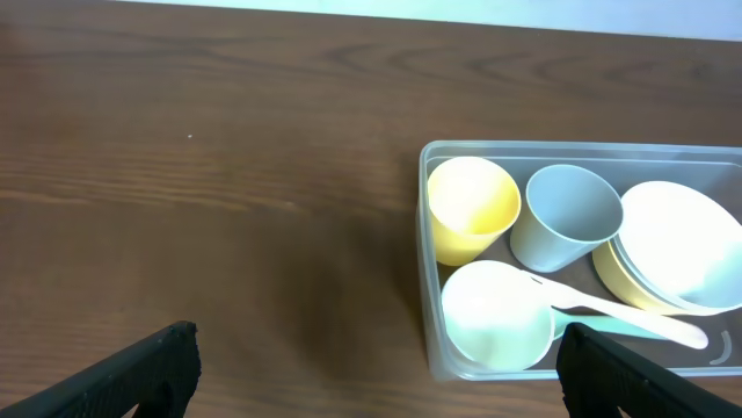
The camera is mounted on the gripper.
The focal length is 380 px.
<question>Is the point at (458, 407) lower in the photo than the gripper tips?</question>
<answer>Yes.</answer>
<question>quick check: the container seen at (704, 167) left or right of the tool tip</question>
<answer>Pretty sure it's right.</answer>
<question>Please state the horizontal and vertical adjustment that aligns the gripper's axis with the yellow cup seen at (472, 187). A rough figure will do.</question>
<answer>The gripper should go 9 cm right and 6 cm down.</answer>
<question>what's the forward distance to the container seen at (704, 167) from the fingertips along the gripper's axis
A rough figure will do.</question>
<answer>25 cm.</answer>
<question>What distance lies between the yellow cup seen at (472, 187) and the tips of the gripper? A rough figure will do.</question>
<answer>Something like 27 cm.</answer>
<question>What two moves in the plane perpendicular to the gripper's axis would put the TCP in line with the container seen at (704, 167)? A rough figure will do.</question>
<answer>The in-plane displacement from the gripper axis to the container seen at (704, 167) amounts to 30 cm right and 4 cm down.</answer>
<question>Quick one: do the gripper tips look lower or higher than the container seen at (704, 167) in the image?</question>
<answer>In the image, the gripper tips appear lower than the container seen at (704, 167).</answer>
